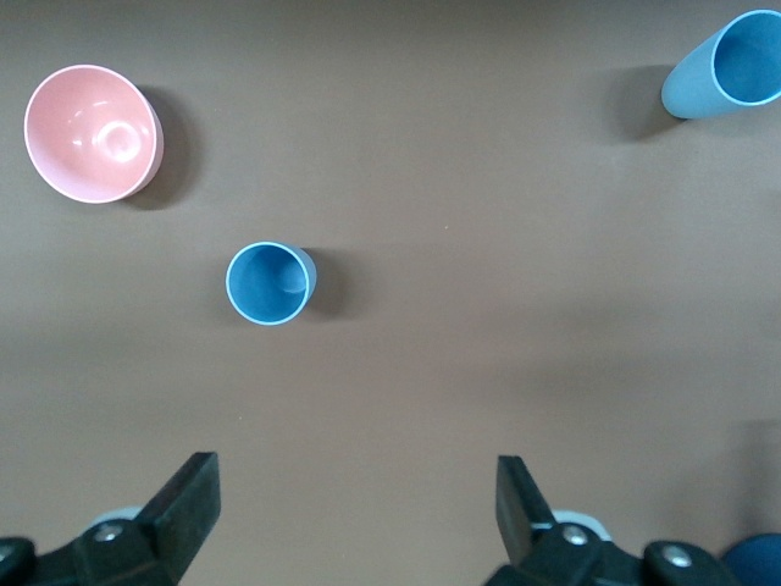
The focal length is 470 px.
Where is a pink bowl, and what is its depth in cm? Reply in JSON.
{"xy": [93, 133], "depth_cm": 51.3}
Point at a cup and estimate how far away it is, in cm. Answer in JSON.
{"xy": [272, 275], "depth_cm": 53.7}
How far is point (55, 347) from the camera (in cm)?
56.6
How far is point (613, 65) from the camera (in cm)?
50.7
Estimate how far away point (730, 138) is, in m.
0.52
